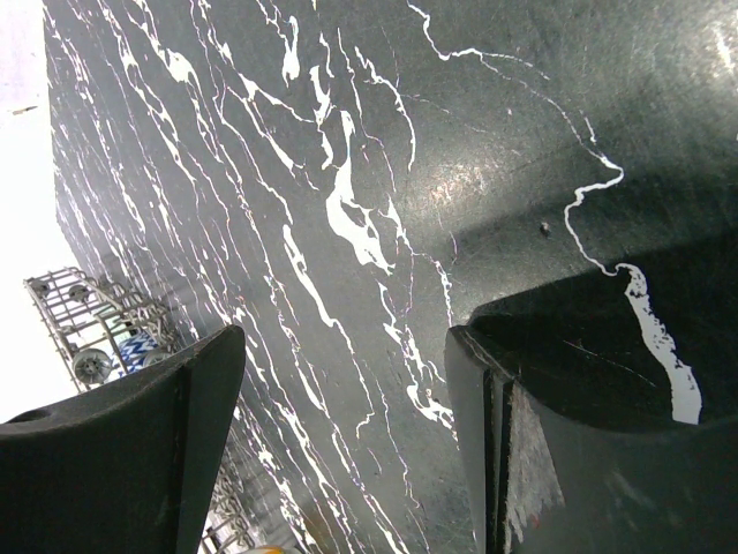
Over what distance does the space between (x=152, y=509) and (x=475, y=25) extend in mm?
124

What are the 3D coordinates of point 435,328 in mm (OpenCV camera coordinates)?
(23, 17, 161)

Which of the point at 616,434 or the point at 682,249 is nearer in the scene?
the point at 616,434

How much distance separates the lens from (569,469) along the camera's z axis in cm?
6.8

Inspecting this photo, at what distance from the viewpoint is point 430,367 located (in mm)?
171

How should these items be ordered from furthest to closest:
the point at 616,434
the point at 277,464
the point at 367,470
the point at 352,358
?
the point at 277,464
the point at 367,470
the point at 352,358
the point at 616,434

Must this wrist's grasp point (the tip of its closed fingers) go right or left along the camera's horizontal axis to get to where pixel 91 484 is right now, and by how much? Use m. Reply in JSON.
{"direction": "left", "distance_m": 0.032}

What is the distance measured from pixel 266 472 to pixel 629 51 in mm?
421

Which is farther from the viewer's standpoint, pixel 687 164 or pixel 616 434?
pixel 687 164

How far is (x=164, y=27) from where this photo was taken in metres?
0.225

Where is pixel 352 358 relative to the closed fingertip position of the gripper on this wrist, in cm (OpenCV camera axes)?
(0.0, 1.9, 6.4)

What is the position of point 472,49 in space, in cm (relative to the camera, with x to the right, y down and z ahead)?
(2.5, -5.6, 10.9)

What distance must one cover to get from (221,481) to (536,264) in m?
0.573

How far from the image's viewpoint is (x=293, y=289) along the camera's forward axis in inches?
9.10

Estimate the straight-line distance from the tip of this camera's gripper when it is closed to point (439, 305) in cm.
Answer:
3.3

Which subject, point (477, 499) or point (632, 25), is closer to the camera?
point (632, 25)

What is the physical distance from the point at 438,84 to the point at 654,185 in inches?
2.33

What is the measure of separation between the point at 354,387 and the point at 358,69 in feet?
0.473

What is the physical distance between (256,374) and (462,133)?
25.4cm

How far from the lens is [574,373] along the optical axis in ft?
0.407

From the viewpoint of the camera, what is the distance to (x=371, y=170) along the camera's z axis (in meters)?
0.153

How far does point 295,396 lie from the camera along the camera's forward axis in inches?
11.29

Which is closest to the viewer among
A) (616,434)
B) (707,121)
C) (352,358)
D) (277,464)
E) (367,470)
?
(616,434)

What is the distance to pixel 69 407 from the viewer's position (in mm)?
78

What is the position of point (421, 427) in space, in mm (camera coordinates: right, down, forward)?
(22, 62, 192)

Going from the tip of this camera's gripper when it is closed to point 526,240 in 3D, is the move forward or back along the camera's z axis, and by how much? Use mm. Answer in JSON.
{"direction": "back", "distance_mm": 30}

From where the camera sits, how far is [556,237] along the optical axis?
11.2cm
